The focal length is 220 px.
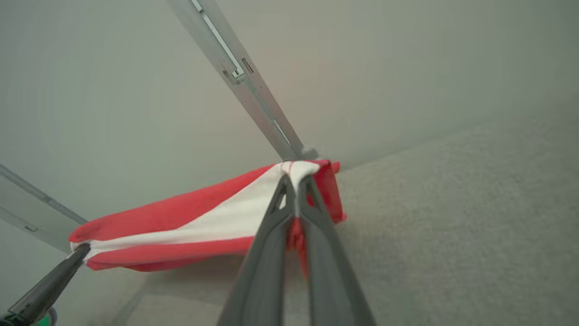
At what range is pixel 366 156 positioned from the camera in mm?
554

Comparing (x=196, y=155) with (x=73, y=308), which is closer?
(x=73, y=308)

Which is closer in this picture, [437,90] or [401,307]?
[401,307]

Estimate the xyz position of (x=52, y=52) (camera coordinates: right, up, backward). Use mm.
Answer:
(-508, 234, -447)

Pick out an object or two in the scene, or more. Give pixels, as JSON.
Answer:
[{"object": "garment", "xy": [190, 226]}]

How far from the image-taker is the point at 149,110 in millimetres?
520

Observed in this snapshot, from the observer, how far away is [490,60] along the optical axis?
0.390 meters

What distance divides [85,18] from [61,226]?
0.813m

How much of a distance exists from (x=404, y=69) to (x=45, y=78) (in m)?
0.789

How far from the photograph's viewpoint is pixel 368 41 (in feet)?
1.296

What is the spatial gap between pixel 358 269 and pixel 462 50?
17.23 inches

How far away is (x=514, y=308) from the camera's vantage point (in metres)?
0.112

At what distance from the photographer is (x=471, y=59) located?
0.393 metres

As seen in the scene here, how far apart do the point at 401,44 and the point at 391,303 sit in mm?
414

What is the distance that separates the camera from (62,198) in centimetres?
78.2

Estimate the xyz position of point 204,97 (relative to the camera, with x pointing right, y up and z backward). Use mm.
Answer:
(-186, 141, -487)

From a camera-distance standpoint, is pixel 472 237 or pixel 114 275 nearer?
pixel 472 237

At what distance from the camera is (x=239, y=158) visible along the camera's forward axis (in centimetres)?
59.3
